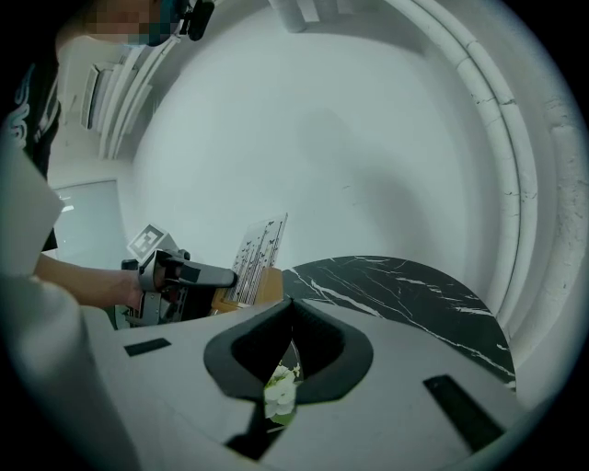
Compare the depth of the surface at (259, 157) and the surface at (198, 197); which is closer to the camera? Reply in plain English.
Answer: For the surface at (259, 157) versus the surface at (198, 197), closer to the camera is the surface at (259, 157).
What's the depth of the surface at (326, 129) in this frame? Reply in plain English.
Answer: The surface at (326, 129) appears at a camera distance of 477 mm.
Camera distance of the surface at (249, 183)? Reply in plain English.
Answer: Measured from the camera, the surface at (249, 183) is 664 mm away.
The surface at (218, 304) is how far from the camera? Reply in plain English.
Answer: The distance from the camera to the surface at (218, 304) is 172 mm.
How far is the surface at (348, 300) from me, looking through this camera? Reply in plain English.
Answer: The estimated depth of the surface at (348, 300) from the camera is 327 mm.
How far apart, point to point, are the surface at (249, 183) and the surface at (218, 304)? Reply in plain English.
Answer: The distance from the surface at (249, 183) to the surface at (218, 304) is 620 mm.
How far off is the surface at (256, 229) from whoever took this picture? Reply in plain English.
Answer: From the look of it, the surface at (256, 229) is 233 mm from the camera.
